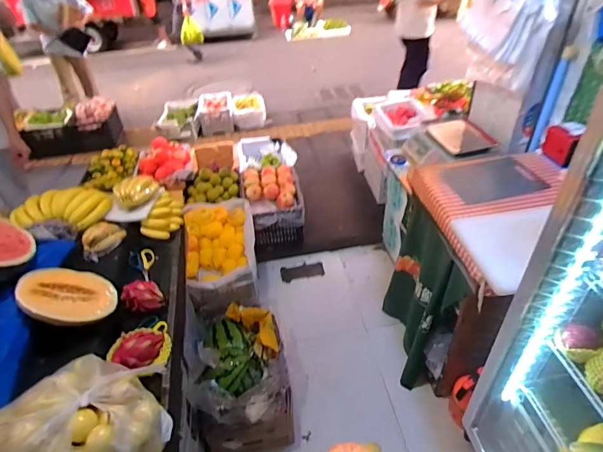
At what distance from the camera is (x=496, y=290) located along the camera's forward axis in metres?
1.112

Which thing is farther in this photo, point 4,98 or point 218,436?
point 4,98

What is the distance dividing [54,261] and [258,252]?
1379 mm

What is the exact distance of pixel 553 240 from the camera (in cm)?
85.7

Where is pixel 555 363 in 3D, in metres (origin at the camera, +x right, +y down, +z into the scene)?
(0.699, 0.378, 1.080)

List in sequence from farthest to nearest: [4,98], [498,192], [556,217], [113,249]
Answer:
[4,98]
[498,192]
[113,249]
[556,217]

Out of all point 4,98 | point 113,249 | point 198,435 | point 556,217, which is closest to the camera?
point 556,217

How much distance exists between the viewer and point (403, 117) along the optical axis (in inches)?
104.27

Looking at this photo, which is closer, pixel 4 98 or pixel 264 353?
pixel 264 353

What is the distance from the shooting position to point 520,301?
103.4 cm

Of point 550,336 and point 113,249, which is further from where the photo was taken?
point 113,249

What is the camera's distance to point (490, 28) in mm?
1645

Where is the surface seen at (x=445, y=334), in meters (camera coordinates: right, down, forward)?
(0.566, 0.426, 1.547)

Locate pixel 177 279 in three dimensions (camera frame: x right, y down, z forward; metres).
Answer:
(-0.386, 0.167, 1.220)

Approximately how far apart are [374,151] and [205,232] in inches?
57.67

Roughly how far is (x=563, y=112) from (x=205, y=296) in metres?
1.749

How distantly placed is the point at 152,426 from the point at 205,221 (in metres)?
1.394

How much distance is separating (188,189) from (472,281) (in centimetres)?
192.2

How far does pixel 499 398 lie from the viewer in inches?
51.27

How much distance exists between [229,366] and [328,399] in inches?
20.96

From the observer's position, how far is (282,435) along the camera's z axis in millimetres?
1631

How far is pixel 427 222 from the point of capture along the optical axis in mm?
1527

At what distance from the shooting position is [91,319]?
2.946 ft
